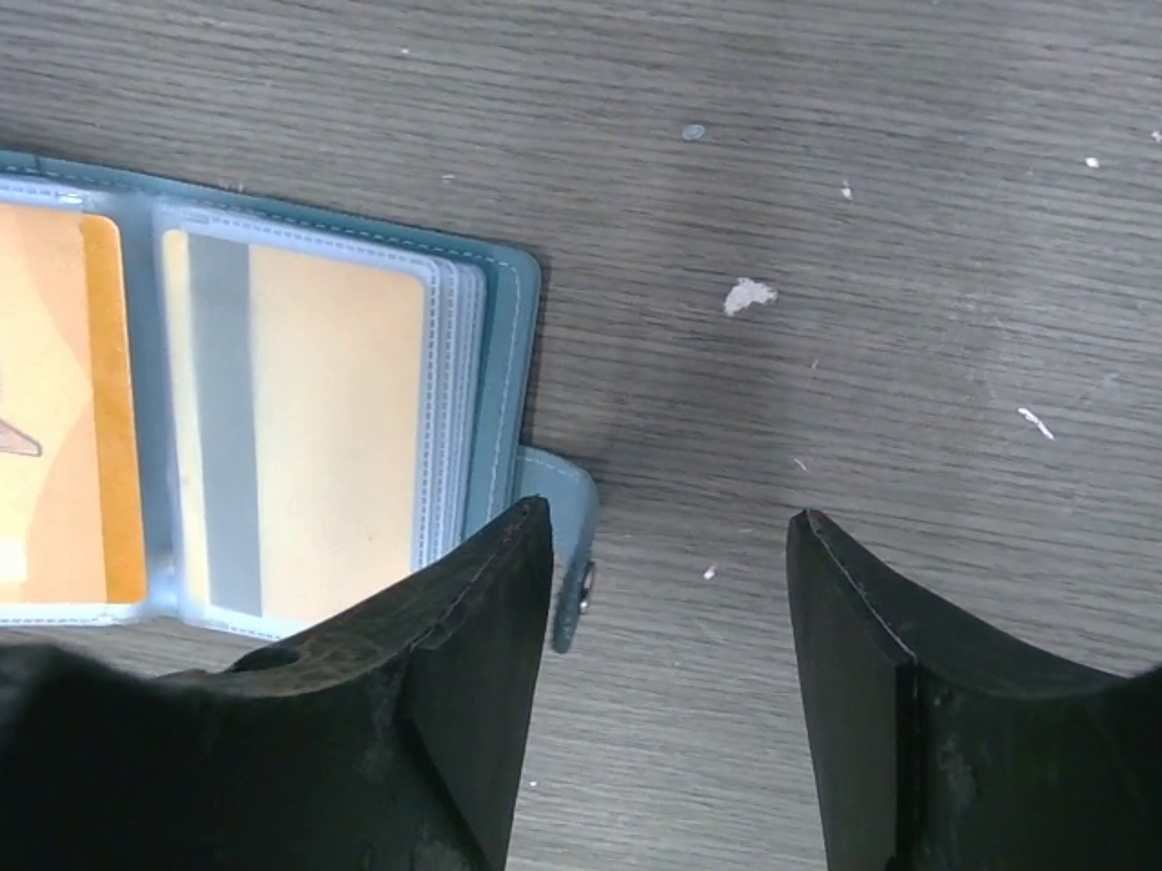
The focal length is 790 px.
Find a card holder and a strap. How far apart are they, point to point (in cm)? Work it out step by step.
Card holder: pixel (222, 367), depth ≈ 15.8 cm
Strap: pixel (547, 472), depth ≈ 17.1 cm
Offset across the image ≈ 6.8 cm
Depth offset = 17.1 - 15.8 = 1.3 cm
Total distance = sqrt(offset across the image^2 + depth offset^2) = sqrt(6.8^2 + 1.3^2) = 6.9 cm
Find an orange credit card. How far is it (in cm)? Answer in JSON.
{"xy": [24, 458], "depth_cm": 15.9}
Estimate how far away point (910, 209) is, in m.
0.15
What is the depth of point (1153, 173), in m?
0.14
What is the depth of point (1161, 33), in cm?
13.6
